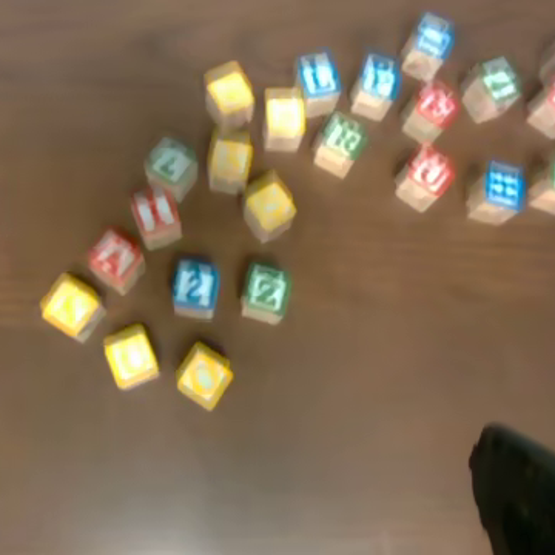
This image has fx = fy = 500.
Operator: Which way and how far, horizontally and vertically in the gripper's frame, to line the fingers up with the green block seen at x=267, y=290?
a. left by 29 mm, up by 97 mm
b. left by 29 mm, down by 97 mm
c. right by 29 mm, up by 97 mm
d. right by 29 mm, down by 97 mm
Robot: d
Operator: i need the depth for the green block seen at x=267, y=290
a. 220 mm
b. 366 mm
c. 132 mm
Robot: b
